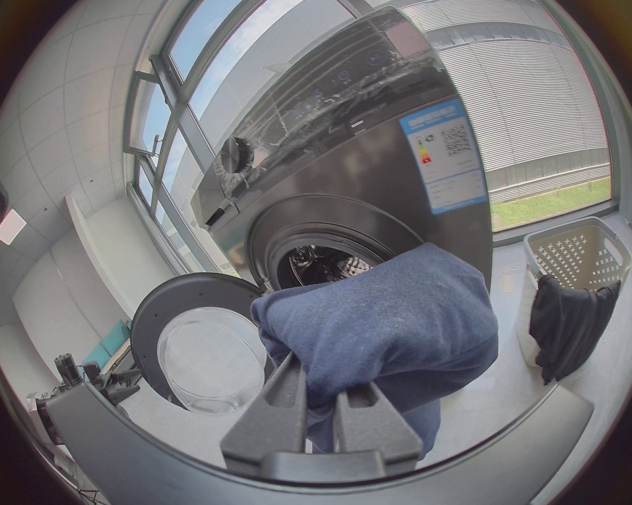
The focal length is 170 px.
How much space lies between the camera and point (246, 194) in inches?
11.24

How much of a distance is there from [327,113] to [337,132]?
0.077 feet

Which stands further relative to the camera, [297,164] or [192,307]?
[192,307]

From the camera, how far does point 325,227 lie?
0.874 feet

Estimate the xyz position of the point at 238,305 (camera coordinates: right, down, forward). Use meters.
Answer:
(-0.200, 0.138, 0.408)

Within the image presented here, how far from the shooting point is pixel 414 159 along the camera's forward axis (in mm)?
152

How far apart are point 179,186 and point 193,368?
2343mm

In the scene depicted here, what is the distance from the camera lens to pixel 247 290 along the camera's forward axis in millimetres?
420

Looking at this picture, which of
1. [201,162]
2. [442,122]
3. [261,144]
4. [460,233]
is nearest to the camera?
[442,122]

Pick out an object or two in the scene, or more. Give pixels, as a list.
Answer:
- dark garment [569,323]

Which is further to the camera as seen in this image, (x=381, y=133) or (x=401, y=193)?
(x=401, y=193)

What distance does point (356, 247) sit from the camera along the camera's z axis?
0.847 ft

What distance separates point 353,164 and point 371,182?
1.14 inches

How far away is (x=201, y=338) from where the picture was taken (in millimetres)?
345

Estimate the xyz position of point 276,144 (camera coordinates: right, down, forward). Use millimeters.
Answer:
(-51, -142, 200)

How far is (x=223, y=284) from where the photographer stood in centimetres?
38.8

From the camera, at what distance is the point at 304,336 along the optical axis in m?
0.068

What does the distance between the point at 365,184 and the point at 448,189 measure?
9.6cm
